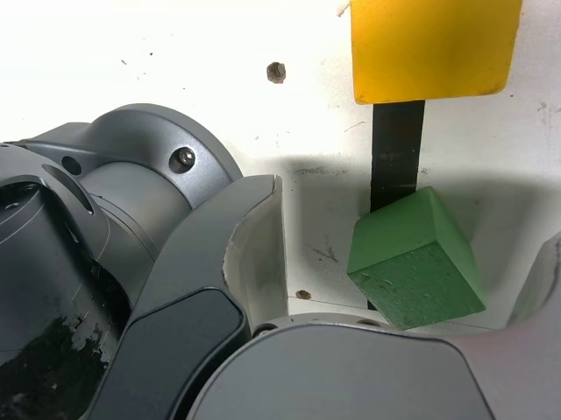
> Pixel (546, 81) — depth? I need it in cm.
12.0 cm
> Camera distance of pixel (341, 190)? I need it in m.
0.169 m
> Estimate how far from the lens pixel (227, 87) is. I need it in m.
0.157 m
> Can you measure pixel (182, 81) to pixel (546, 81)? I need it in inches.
5.8 in
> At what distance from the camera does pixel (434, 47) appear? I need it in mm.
90 mm
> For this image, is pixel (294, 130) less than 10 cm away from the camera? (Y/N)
N
